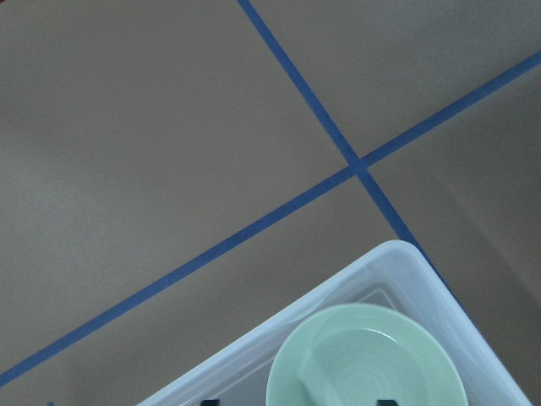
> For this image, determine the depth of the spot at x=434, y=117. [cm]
I'd estimate 32 cm.
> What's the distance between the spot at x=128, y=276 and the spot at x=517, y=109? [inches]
Around 14 in, point to point.
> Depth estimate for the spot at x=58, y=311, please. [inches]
Approximately 13 in.
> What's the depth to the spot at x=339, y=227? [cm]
Close to 31 cm.
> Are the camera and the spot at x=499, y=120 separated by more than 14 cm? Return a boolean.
True
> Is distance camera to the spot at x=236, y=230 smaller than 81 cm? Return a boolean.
True
